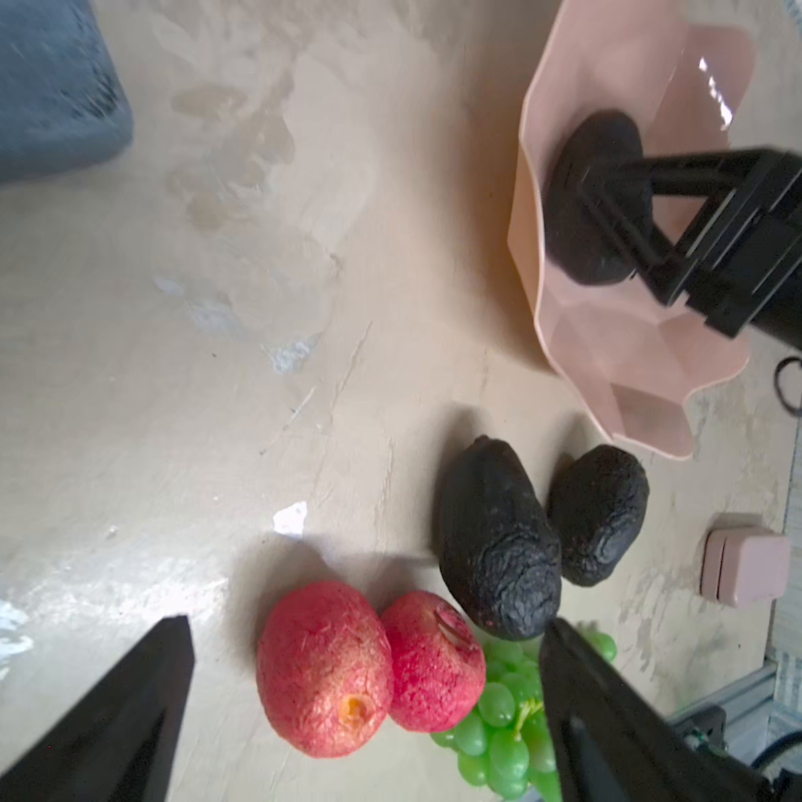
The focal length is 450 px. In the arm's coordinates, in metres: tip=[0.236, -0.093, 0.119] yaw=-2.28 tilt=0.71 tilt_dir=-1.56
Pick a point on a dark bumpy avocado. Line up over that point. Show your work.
Dark bumpy avocado: at (501, 547)
Where the gripper would land: (215, 515)
Gap right in the picture ≈ 0.118 m
Gap up in the picture ≈ -0.021 m
Picture right, in the arm's axes = (cos(yaw), sin(yaw)) = (cos(-2.28), sin(-2.28)) = (-0.651, -0.759)
Picture up, in the arm's axes = (-sin(yaw), cos(yaw)) = (0.759, -0.651)
Move = gap right × picture right + gap up × picture up = 0.118 × (-0.651, -0.759) + (-0.021) × (0.759, -0.651) = (-0.093, -0.076) m
Target = tip + move = (0.236, -0.093) + (-0.093, -0.076) = (0.143, -0.169) m
Length of the move = √((-0.093)² + (-0.076)²) = 0.120 m
Lined up already (within 0.02 m)? 0.120 ≥ 0.02, so no
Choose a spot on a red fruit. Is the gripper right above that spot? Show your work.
Red fruit: at (323, 644)
Where the gripper would land: (215, 515)
Gap right in the picture ≈ 0.030 m
Gap up in the picture ≈ -0.041 m
Picture right, in the arm's axes = (cos(yaw), sin(yaw)) = (cos(-2.28), sin(-2.28)) = (-0.651, -0.759)
Picture up, in the arm's axes = (-sin(yaw), cos(yaw)) = (0.759, -0.651)
Move = gap right × picture right + gap up × picture up = 0.030 × (-0.651, -0.759) + (-0.041) × (0.759, -0.651) = (-0.051, 0.004) m
Target = tip + move = (0.236, -0.093) + (-0.051, 0.004) = (0.185, -0.089) m
Length of the move = √((-0.051)² + 0.004²) = 0.051 m
Lined up (within 0.02 m)? 0.051 ≥ 0.02, so no
